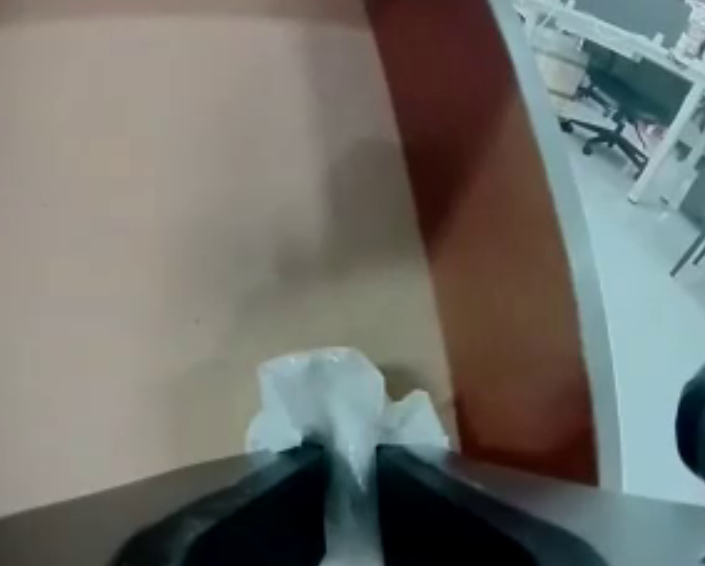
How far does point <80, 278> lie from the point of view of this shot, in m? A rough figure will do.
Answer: 0.09 meters
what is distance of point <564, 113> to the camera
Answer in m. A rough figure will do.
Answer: 2.42 meters
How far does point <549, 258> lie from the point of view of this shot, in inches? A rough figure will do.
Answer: 3 inches
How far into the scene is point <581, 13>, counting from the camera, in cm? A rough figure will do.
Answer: 167 centimeters
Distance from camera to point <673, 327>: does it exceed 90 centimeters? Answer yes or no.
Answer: yes
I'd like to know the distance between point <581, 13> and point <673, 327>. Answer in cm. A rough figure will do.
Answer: 180 centimeters
